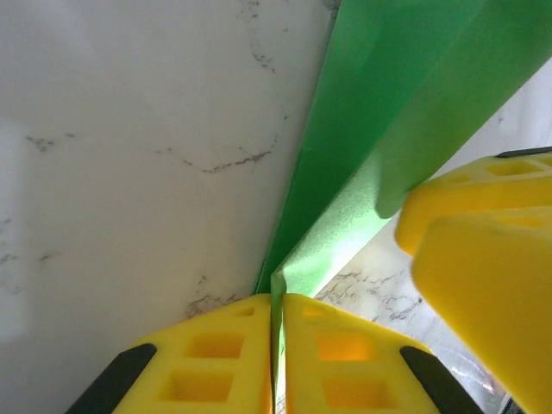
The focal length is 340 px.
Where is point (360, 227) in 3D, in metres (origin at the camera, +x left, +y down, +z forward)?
(-0.024, 0.006, 0.094)

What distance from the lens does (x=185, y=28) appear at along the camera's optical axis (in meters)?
0.065

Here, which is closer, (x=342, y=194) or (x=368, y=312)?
(x=342, y=194)

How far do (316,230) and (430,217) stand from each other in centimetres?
2.8

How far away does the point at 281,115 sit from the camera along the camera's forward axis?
8.4 cm

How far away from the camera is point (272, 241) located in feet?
0.294

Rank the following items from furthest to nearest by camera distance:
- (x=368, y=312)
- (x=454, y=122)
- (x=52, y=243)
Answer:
1. (x=368, y=312)
2. (x=454, y=122)
3. (x=52, y=243)

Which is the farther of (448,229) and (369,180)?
(369,180)

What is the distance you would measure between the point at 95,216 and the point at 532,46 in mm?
96

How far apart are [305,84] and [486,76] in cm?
4.1

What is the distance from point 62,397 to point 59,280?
23 millimetres

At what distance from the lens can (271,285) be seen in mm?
88

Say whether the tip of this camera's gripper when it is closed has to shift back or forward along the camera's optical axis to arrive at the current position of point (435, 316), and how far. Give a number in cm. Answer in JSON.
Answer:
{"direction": "forward", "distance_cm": 8.1}

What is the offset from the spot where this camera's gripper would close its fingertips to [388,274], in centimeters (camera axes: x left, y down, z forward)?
(-4.4, -0.2, 3.9)

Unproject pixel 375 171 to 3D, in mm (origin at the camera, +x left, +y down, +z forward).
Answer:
(-24, -8, 80)

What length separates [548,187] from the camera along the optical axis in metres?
0.073

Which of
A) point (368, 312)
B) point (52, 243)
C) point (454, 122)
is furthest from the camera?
point (368, 312)

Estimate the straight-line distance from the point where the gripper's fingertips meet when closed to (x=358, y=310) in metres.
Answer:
0.043

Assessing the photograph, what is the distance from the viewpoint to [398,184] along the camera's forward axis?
0.086 meters

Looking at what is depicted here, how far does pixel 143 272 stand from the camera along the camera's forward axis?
0.069 metres

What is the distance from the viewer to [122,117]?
0.061 metres

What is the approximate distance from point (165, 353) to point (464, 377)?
24.7 centimetres

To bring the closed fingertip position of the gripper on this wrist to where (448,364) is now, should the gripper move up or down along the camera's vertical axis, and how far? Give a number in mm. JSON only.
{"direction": "down", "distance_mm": 67}

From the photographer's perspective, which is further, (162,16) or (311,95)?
(311,95)

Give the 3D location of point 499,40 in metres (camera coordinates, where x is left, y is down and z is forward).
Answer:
(-0.046, -0.034, 0.069)

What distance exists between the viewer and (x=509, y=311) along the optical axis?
0.167 feet
